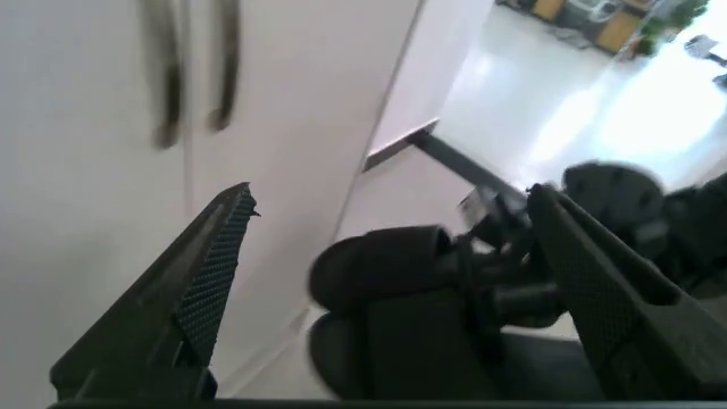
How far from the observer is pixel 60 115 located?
7.44 inches

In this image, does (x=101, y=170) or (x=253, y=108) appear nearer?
(x=101, y=170)

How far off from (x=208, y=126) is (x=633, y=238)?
0.310 meters

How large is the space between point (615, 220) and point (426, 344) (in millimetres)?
171

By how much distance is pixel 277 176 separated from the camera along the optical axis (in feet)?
1.221

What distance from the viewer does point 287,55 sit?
0.292 m

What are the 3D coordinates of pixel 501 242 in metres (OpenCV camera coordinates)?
(0.097, 0.023, 0.260)

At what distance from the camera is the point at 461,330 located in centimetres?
31.3

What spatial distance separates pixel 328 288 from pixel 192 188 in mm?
152

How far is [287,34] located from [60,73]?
152 millimetres

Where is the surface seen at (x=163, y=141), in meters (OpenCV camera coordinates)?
(-0.134, -0.045, 0.245)

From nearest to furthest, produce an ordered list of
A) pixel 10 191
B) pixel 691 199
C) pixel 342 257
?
1. pixel 10 191
2. pixel 691 199
3. pixel 342 257

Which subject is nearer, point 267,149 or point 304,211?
point 267,149

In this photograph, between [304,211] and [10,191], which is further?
[304,211]

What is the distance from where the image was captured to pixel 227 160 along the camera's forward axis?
0.988 feet

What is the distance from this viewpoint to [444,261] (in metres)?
0.344

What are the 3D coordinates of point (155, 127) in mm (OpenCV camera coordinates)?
(-134, -53, 235)

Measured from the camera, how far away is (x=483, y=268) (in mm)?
319

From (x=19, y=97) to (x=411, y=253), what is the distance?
289mm

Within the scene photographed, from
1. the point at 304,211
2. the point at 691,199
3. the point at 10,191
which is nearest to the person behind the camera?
the point at 10,191

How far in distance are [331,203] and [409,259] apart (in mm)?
200

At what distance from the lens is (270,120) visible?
319 mm

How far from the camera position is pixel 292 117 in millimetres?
340
